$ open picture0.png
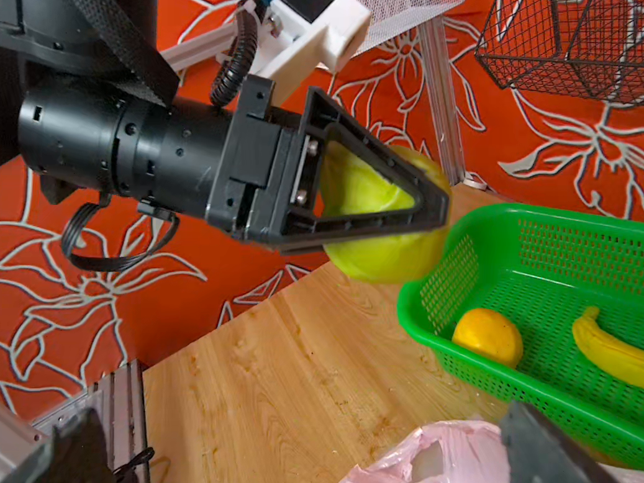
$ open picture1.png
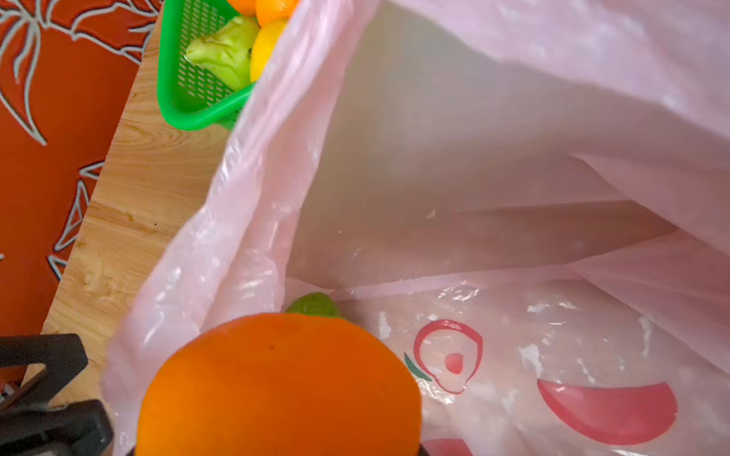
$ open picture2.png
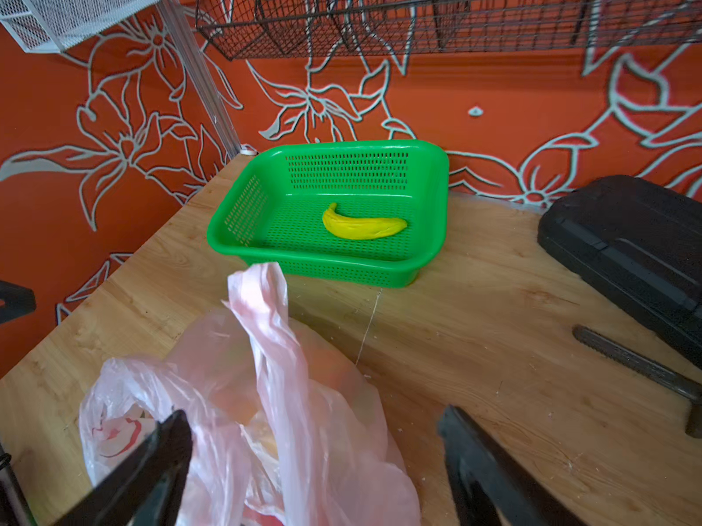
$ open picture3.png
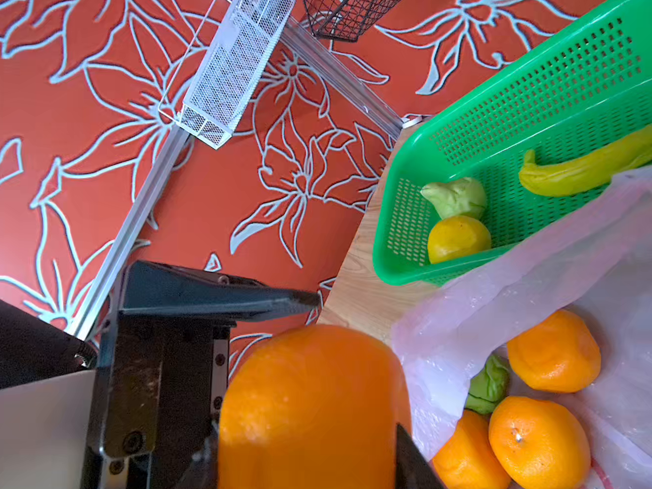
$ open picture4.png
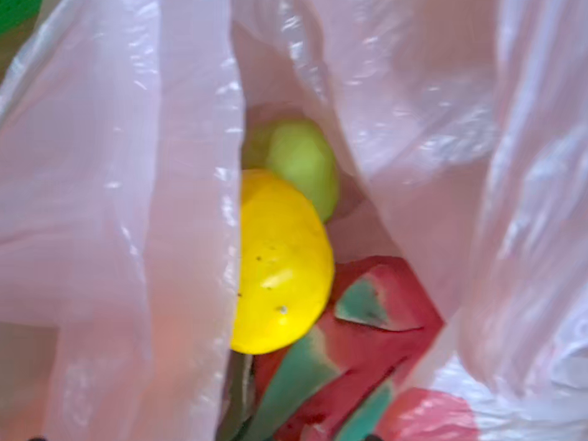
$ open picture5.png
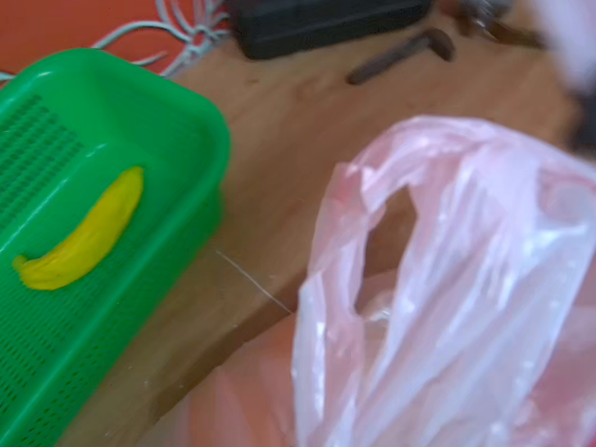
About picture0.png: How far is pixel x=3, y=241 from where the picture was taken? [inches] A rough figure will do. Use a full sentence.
As far as I can tell, pixel x=3, y=241 is 23 in from the camera.
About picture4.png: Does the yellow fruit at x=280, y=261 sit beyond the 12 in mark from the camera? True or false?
false
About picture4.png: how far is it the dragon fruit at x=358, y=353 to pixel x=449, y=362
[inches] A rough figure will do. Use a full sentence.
The real-world distance between the dragon fruit at x=358, y=353 and pixel x=449, y=362 is approximately 2 in.
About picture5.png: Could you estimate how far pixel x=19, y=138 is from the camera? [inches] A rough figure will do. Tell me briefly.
From the lens, pixel x=19, y=138 is about 16 in away.
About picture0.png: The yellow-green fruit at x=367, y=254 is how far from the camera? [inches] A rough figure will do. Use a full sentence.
The yellow-green fruit at x=367, y=254 lies at roughly 8 in from the camera.
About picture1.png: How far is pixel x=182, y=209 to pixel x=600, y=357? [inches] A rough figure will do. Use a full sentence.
A string stretched from pixel x=182, y=209 to pixel x=600, y=357 would measure 16 in.
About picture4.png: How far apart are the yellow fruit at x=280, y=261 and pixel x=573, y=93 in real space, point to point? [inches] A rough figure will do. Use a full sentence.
From the yellow fruit at x=280, y=261 to pixel x=573, y=93 it is 4 in.
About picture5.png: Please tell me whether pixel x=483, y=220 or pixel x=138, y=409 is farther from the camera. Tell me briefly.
For pixel x=483, y=220 versus pixel x=138, y=409, the deeper object is pixel x=138, y=409.
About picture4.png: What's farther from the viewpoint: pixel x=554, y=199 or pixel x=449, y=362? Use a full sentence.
Looking at pixel x=554, y=199 and pixel x=449, y=362, the one further back is pixel x=449, y=362.
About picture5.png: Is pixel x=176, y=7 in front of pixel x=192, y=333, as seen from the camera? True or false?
false
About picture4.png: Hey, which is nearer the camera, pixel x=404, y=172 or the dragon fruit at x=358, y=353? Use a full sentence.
Between pixel x=404, y=172 and the dragon fruit at x=358, y=353, the lens is nearest to pixel x=404, y=172.
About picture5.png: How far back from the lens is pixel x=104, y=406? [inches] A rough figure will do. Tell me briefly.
The z-distance from the camera to pixel x=104, y=406 is 13 in.
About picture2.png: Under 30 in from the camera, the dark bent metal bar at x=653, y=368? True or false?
true
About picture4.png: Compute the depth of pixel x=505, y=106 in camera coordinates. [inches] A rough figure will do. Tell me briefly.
Looking through the camera, pixel x=505, y=106 is about 5 in away.
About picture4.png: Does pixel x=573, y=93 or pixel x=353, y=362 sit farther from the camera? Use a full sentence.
Given pixel x=573, y=93 and pixel x=353, y=362, the farther one from the lens is pixel x=353, y=362.
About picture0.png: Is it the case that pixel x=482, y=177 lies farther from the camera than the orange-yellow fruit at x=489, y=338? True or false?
true
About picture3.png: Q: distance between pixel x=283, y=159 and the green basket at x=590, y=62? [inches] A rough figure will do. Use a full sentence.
The estimated distance from the green basket at x=590, y=62 to pixel x=283, y=159 is 21 in.
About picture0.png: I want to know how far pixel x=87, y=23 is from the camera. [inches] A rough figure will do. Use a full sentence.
The estimated depth of pixel x=87, y=23 from the camera is 6 in.
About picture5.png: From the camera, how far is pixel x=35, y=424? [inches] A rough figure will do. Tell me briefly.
The distance between the lens and pixel x=35, y=424 is 11 in.
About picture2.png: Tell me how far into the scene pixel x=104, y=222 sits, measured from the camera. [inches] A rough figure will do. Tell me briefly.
Along the camera's viewing axis, pixel x=104, y=222 is 23 in out.
